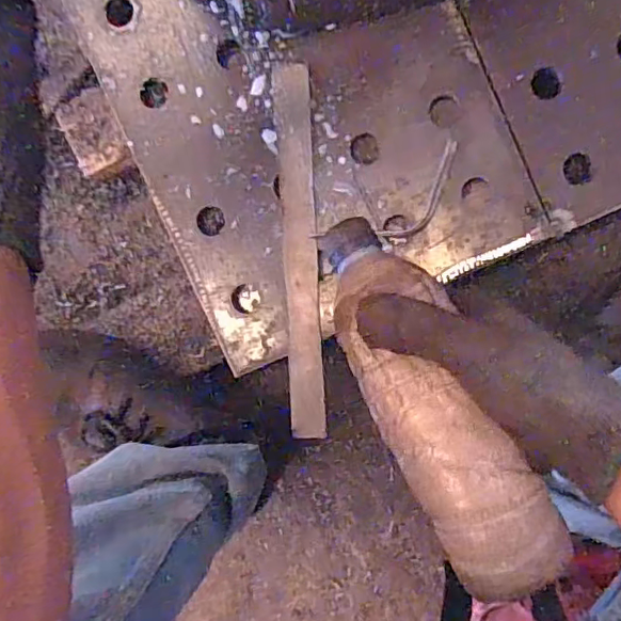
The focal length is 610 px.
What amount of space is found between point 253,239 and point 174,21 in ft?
0.639

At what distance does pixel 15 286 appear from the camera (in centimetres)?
29.8

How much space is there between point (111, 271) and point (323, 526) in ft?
1.171

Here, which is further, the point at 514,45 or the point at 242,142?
the point at 242,142

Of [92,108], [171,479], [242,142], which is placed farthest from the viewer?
[92,108]

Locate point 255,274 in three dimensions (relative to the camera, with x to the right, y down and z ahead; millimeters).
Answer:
(-46, -30, 563)

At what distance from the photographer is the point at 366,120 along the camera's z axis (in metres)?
0.539

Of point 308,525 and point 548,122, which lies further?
point 308,525

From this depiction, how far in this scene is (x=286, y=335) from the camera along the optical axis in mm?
560

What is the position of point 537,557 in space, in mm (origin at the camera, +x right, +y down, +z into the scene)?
(113, 123, 285)

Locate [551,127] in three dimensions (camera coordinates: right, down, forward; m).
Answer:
(0.204, -0.153, 0.509)

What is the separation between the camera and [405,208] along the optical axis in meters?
0.532

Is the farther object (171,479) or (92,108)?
(92,108)

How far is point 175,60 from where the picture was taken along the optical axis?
571mm

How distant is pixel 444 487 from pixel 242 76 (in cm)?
40.6

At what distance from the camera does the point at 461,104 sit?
0.521 m

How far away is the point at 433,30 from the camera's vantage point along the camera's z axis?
0.521 m

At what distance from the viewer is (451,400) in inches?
12.20

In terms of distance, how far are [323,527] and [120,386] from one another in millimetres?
264

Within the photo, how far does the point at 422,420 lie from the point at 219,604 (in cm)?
49.3

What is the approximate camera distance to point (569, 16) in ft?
1.647

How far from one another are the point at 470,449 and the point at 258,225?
32.4 centimetres

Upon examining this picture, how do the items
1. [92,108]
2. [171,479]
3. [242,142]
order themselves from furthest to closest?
[92,108], [242,142], [171,479]
